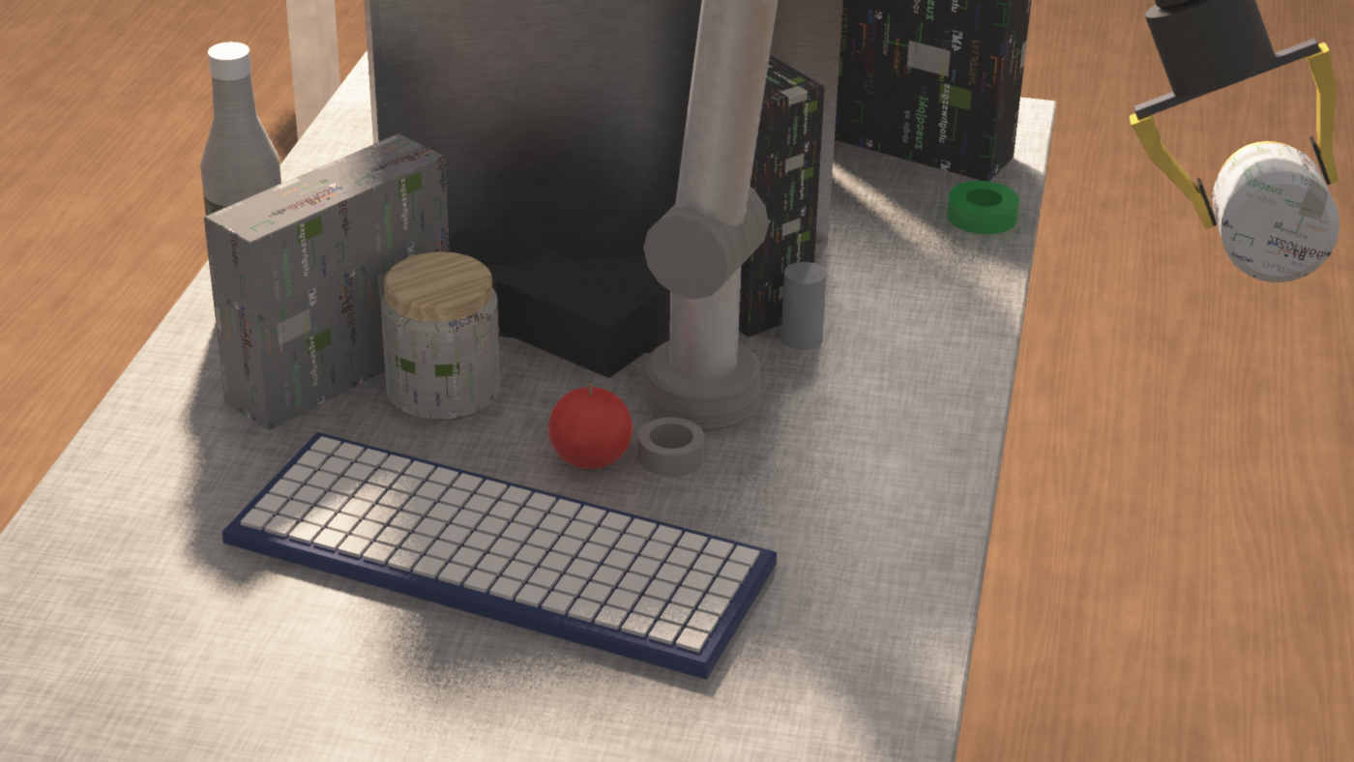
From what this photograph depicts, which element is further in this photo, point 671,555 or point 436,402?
point 436,402

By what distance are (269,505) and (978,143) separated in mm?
757

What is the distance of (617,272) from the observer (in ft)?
6.14

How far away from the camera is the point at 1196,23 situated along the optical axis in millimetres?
1362

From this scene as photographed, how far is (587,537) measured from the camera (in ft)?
5.07

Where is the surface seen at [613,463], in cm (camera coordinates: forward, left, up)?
(164.5, 4.6, -6.0)

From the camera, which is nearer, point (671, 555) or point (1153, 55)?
point (671, 555)

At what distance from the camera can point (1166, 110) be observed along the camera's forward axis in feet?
12.02

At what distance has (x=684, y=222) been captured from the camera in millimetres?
1593

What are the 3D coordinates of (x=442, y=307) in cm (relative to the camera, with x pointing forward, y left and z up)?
(162.9, 16.9, 5.3)

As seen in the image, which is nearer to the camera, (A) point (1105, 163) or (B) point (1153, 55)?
(A) point (1105, 163)

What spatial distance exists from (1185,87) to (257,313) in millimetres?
666

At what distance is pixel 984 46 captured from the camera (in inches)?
76.65

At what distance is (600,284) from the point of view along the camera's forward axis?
1.76m

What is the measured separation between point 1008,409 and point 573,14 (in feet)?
1.49

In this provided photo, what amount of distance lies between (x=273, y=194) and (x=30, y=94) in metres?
2.16

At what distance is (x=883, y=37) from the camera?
1.99 m

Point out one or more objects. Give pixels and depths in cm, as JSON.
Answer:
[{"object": "cylinder", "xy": [803, 306], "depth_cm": 175.4}, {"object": "jar", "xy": [1275, 212], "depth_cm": 137.7}]
